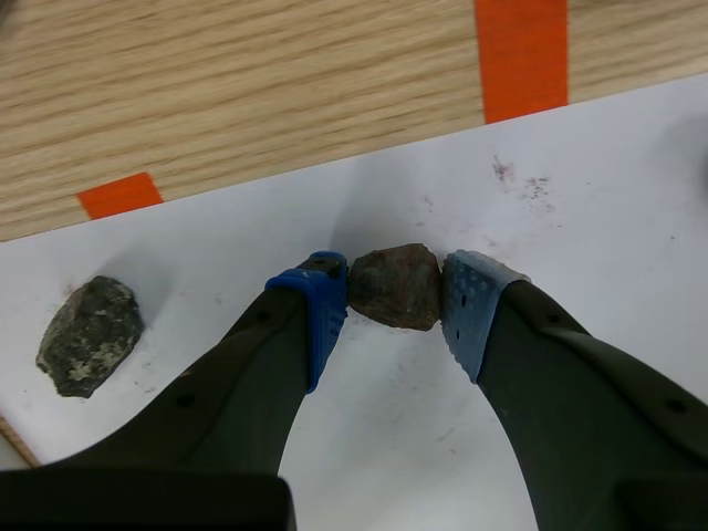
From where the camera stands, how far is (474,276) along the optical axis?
4.59 inches

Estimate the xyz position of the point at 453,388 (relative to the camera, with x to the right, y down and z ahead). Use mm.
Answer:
(31, 37, 140)

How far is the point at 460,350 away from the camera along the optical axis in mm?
131

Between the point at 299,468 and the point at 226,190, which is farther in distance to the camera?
the point at 299,468

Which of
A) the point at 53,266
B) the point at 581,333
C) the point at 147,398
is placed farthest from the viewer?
the point at 147,398

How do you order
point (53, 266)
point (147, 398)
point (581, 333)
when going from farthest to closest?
point (147, 398), point (53, 266), point (581, 333)

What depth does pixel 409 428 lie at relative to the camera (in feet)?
0.482

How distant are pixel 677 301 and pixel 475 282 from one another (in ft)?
0.215

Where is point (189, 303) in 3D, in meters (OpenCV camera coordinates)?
(-0.048, 0.009, 0.123)

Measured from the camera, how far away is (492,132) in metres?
0.105

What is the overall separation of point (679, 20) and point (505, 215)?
0.056m

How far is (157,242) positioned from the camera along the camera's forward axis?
0.115 m

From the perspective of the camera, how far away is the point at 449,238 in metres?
0.117

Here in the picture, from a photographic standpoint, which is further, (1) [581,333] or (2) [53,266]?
(2) [53,266]

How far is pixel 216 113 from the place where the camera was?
0.333 feet

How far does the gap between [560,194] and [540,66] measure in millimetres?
32

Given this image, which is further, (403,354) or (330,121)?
(403,354)

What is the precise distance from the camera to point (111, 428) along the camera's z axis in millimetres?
143

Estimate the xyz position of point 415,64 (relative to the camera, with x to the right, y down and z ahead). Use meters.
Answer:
(0.013, -0.048, 0.098)

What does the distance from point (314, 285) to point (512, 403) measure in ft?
0.189

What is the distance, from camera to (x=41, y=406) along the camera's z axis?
13.8 centimetres

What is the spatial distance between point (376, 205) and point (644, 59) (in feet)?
0.231
